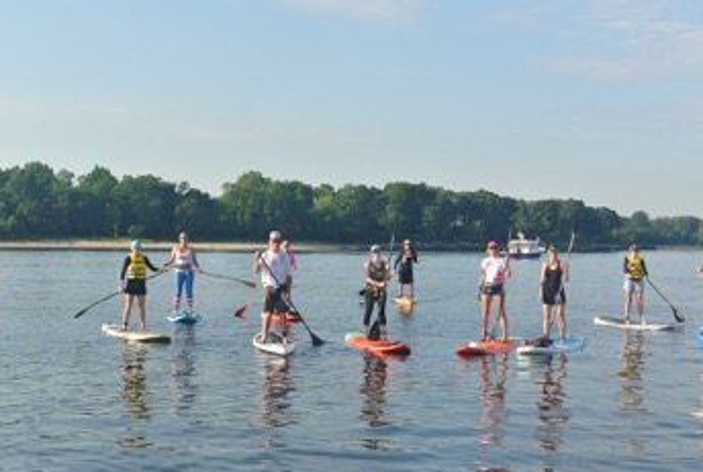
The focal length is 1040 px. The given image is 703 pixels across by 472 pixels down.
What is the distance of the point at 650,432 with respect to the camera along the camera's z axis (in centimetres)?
1496

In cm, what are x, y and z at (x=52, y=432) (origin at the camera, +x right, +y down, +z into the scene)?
(-406, 266, 1379)

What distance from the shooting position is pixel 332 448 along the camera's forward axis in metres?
13.2

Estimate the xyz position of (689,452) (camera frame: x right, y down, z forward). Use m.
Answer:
(4.31, 2.78, 13.53)

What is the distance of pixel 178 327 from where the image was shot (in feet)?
99.7

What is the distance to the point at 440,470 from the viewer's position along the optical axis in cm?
1201

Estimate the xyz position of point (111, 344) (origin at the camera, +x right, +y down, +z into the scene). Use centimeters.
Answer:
(-597, 269, 2548)

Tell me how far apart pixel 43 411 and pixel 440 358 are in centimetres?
1094

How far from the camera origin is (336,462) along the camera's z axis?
12.4 m

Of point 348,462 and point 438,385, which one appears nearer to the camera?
point 348,462

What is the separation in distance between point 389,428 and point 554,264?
11.5 metres

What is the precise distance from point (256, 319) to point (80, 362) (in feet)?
42.0

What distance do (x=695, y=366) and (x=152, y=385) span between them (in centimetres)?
1220

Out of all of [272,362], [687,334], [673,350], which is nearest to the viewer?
[272,362]

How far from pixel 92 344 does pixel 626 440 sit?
593 inches

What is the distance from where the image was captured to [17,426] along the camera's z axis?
1415 centimetres

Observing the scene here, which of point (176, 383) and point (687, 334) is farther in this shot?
point (687, 334)

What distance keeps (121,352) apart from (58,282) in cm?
3722

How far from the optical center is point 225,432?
46.1ft

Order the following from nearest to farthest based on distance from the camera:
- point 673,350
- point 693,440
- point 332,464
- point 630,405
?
point 332,464 < point 693,440 < point 630,405 < point 673,350

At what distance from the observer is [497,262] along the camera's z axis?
25.8 m

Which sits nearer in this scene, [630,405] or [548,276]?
[630,405]

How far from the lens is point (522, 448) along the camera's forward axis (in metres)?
13.4
